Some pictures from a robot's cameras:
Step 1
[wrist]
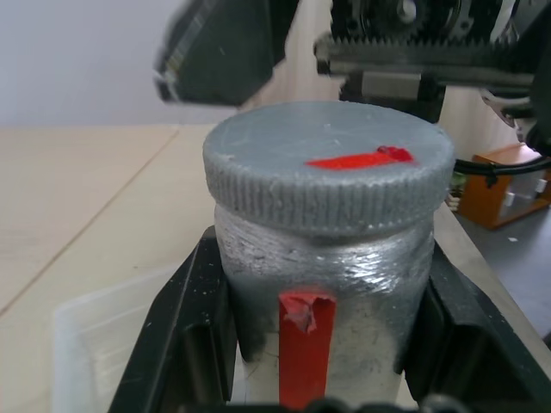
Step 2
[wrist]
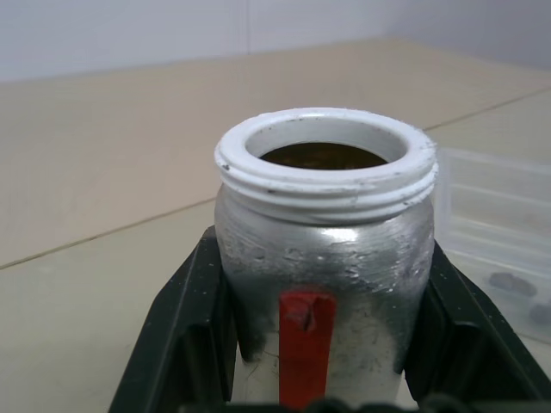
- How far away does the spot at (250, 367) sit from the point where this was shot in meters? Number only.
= 0.074
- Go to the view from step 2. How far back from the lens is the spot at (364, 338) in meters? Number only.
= 0.062
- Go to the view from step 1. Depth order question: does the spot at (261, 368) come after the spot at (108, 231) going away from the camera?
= No
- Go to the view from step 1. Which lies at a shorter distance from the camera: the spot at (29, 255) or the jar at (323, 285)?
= jar at (323, 285)
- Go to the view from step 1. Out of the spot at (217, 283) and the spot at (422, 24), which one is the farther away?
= spot at (422, 24)
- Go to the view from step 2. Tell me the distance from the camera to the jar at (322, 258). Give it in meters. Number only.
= 0.055
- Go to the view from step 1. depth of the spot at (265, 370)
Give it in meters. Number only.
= 0.072
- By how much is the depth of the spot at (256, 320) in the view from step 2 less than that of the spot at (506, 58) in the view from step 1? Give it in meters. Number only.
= 0.025
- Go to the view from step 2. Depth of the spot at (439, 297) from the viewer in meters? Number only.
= 0.063
